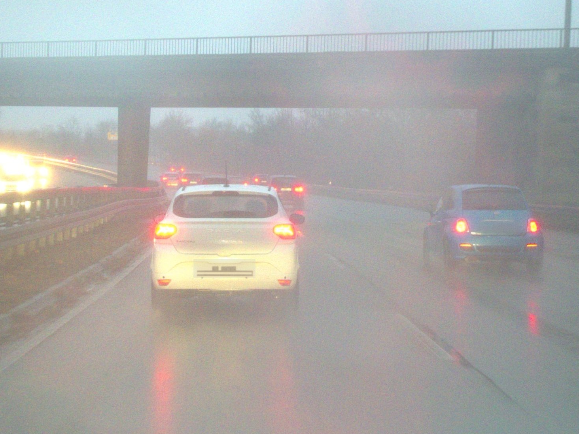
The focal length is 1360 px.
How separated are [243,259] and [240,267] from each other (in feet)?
0.35

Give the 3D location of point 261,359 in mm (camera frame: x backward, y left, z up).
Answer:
(-14493, 299, -1512)

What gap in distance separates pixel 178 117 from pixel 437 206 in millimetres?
7867

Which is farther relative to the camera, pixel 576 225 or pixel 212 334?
pixel 576 225

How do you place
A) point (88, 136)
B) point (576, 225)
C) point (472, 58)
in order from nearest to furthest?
point (88, 136), point (576, 225), point (472, 58)

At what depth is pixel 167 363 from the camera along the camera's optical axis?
14.5 metres

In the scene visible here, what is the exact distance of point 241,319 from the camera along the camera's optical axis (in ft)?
47.6

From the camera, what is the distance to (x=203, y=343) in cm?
1448

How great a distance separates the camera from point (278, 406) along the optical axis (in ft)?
47.4

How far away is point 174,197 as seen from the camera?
14483 mm

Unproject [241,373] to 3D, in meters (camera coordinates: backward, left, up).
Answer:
(-14.48, 0.51, -1.66)

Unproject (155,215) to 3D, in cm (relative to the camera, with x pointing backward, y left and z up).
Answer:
(-1454, 144, 1)

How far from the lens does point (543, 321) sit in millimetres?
21132

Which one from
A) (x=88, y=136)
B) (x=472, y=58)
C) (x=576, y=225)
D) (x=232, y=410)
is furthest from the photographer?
(x=472, y=58)

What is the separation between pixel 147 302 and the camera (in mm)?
14505

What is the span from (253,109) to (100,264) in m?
2.32

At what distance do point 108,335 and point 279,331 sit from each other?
1819 millimetres

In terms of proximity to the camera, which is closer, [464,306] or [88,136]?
[88,136]

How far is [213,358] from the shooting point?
47.4ft

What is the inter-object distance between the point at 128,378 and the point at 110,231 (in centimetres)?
157

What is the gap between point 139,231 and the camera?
47.5 feet

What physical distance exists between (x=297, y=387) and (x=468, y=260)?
7322 millimetres
